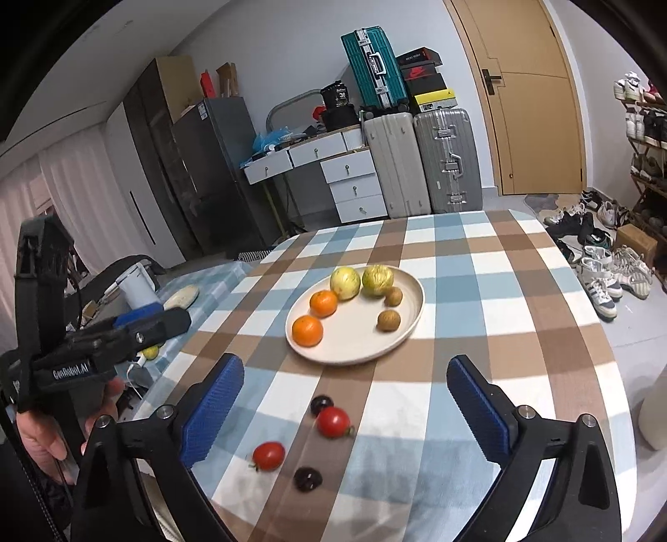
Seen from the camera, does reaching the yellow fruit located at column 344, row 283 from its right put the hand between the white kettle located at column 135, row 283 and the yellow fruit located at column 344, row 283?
no
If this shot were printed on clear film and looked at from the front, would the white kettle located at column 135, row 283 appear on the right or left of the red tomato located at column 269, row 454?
left
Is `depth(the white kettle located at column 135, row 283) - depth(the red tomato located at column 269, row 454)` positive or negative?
positive
